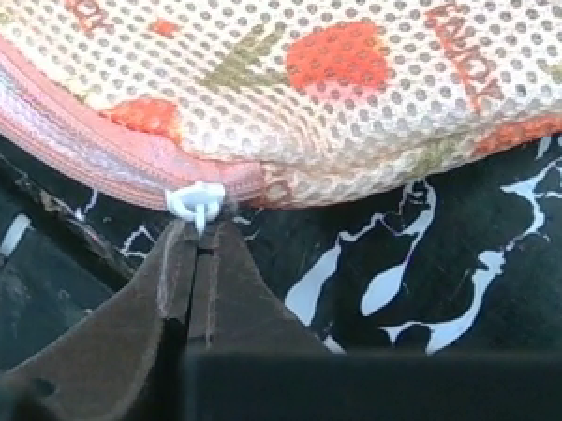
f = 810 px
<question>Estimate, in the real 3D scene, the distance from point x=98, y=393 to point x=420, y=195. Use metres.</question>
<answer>0.136 m</answer>
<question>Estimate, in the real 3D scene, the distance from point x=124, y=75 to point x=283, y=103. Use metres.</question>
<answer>0.031 m</answer>
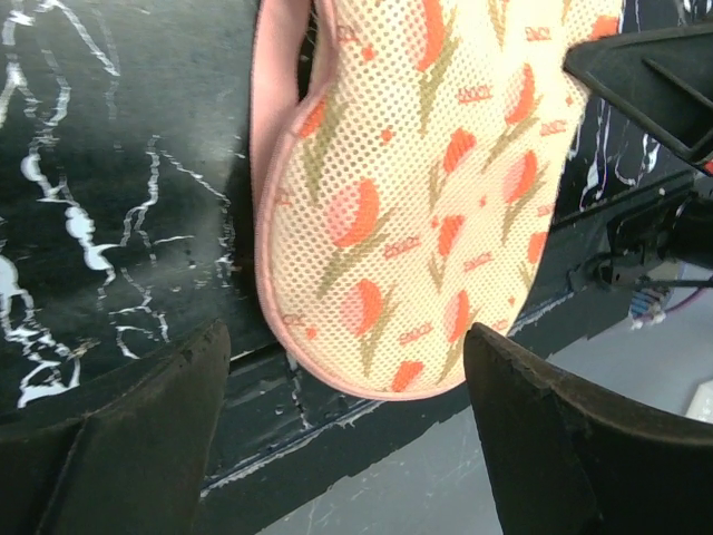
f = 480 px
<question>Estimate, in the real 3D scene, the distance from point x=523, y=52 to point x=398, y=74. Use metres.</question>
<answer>0.077 m</answer>
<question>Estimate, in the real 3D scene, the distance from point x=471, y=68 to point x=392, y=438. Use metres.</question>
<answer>0.250 m</answer>
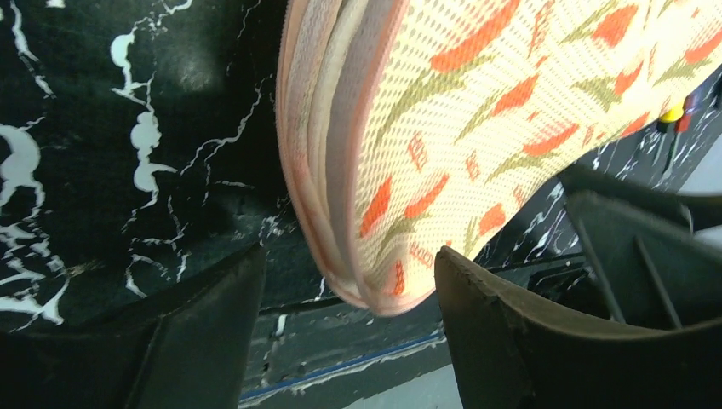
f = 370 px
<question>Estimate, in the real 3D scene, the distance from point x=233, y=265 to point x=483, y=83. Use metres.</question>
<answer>0.100 m</answer>
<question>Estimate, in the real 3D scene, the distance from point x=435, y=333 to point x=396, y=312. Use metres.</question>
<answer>0.189 m</answer>
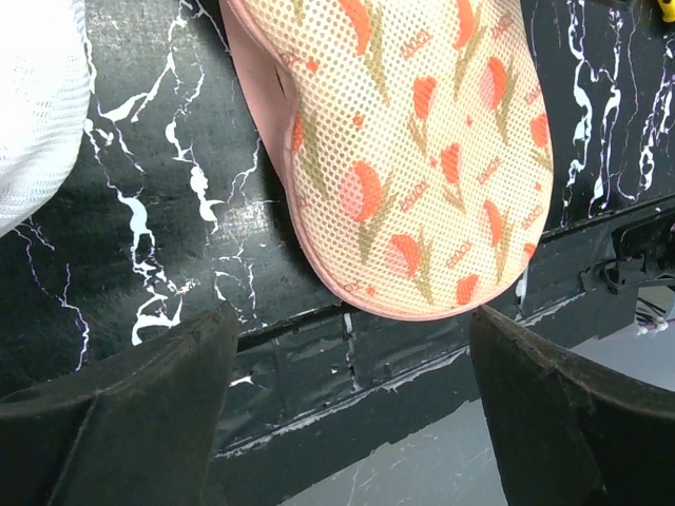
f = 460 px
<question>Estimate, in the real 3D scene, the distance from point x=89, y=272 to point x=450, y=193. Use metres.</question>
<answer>0.192 m</answer>
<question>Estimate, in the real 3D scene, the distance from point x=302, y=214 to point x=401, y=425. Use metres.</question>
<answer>0.202 m</answer>
